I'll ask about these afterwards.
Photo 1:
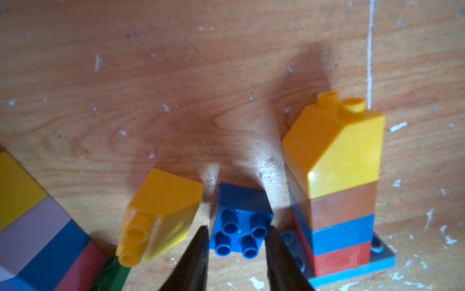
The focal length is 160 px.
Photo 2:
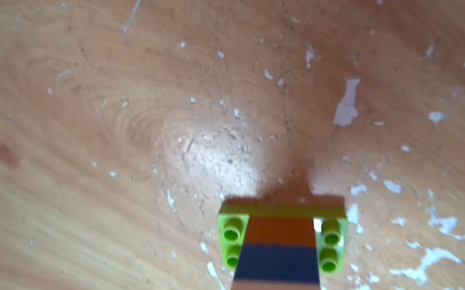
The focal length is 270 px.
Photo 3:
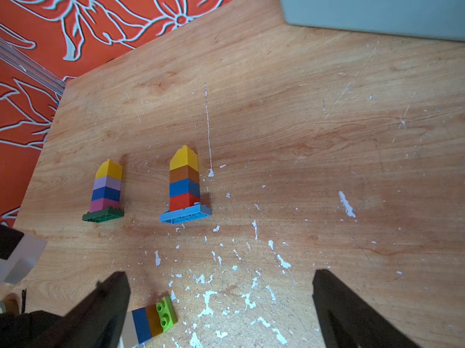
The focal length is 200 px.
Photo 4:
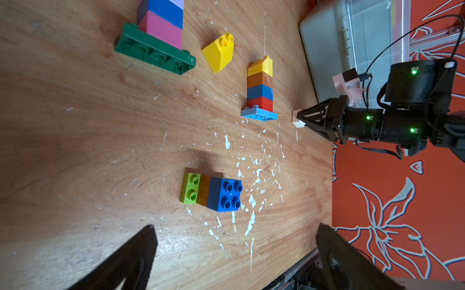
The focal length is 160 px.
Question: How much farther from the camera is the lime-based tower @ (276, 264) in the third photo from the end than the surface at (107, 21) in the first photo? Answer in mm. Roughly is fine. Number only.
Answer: 30

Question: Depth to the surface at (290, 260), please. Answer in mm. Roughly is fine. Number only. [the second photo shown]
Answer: 99

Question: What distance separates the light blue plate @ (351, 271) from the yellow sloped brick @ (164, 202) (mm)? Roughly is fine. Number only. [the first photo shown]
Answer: 114

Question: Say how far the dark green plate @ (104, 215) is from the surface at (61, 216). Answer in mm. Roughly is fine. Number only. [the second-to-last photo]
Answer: 181

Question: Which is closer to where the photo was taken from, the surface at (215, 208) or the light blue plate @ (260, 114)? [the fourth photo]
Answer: surface at (215, 208)

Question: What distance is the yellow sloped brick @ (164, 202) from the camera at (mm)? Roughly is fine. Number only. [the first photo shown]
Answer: 78

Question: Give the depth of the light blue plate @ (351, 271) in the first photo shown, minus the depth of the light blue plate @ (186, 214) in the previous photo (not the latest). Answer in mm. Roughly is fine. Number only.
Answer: -158

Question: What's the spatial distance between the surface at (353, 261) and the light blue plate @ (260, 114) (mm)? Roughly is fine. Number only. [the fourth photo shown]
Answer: 206

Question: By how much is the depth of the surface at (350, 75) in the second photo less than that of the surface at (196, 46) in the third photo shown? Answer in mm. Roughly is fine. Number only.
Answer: 309

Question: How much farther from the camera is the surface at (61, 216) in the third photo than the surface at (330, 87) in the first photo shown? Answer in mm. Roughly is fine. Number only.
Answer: 320

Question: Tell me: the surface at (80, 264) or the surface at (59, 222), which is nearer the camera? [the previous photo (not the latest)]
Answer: surface at (80, 264)

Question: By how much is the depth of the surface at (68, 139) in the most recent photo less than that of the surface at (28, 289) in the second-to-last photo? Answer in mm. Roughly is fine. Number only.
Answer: 248

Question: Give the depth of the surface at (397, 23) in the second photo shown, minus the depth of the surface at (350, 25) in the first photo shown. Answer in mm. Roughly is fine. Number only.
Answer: 22

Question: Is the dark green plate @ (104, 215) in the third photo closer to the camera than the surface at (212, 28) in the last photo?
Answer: No

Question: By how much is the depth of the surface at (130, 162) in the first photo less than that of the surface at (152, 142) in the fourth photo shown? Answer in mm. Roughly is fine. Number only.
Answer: 72

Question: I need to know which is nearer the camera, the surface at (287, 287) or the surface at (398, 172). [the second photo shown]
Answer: surface at (287, 287)

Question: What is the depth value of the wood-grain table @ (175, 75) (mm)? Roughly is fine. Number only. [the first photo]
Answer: 78

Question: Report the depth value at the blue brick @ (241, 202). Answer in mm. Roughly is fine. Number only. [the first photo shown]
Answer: 92

